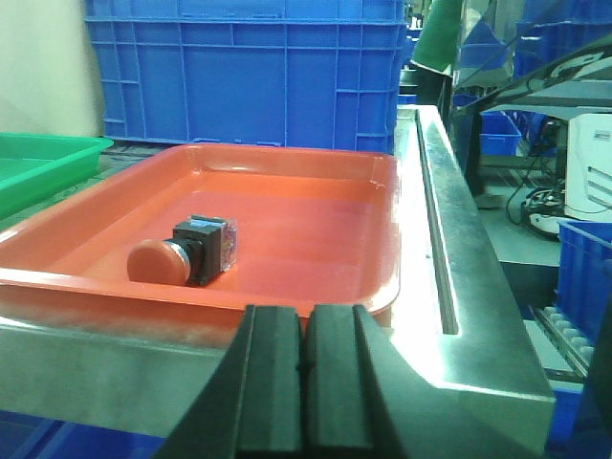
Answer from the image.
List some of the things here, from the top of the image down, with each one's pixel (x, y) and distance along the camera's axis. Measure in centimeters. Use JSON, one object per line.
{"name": "blue plastic crate", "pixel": [336, 86], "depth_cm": 59.3}
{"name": "green plastic tray", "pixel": [33, 167], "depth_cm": 56.5}
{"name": "orange plastic tray", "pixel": [316, 226], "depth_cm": 40.8}
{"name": "orange and black object", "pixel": [193, 254], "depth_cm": 29.0}
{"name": "blue plastic crate", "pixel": [584, 286], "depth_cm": 78.6}

